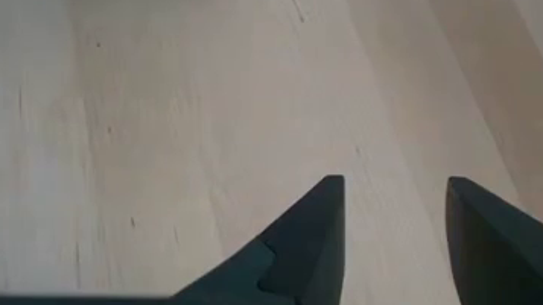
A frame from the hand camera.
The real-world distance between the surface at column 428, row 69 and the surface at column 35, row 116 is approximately 195 mm.
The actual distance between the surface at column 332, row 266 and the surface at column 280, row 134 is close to 165 mm.
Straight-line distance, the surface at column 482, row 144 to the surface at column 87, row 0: 220 mm.
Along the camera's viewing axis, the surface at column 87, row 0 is 274 mm out.
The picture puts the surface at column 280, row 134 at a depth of 243 mm.
